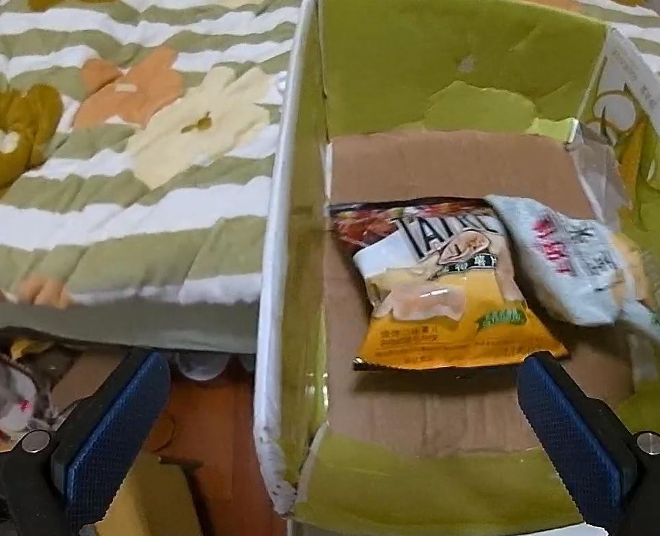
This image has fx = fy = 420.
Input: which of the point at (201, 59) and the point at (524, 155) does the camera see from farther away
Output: the point at (201, 59)
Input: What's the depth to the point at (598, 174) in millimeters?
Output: about 293 mm
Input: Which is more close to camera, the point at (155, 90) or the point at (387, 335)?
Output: the point at (387, 335)
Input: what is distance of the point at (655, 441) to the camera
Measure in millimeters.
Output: about 63 mm
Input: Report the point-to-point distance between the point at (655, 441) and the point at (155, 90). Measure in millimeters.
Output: about 796 mm
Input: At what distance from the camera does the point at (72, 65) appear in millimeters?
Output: about 631 mm
